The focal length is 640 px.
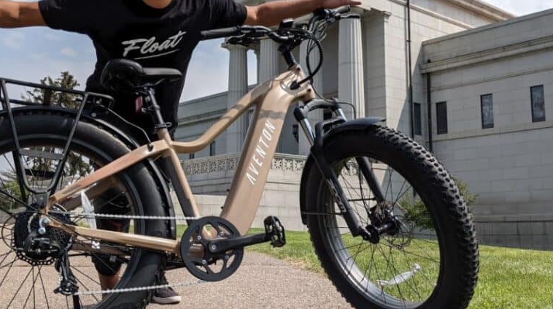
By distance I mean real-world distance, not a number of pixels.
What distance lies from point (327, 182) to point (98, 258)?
1.19 meters

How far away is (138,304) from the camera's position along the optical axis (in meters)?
2.68

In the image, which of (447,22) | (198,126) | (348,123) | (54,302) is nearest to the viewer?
(348,123)

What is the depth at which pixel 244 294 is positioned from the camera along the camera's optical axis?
14.7 feet

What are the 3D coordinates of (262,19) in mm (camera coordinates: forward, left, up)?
(3938, 88, 836)

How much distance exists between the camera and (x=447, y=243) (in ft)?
9.23

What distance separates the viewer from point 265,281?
17.2 feet

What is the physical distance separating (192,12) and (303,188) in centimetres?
115

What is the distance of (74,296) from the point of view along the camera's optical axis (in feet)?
9.29

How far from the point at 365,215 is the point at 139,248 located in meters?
1.18

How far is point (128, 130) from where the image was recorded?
3490mm

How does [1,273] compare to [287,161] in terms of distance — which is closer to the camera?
[1,273]

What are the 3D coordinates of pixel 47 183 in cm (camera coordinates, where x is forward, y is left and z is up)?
(269, 96, -12)

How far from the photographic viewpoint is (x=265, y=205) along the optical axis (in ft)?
85.7

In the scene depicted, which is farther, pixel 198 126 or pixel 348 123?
pixel 198 126

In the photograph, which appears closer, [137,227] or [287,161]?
[137,227]

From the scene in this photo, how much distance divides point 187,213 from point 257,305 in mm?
1242

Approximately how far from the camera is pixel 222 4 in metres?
3.70

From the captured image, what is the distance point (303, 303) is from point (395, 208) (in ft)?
3.68

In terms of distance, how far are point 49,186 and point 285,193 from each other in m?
23.9

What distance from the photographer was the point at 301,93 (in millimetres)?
3443

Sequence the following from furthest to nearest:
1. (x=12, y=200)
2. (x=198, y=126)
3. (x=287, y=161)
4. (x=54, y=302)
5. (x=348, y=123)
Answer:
(x=198, y=126)
(x=287, y=161)
(x=54, y=302)
(x=348, y=123)
(x=12, y=200)

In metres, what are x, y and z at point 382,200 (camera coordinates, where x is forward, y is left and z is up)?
(3.17, -0.52, -0.23)
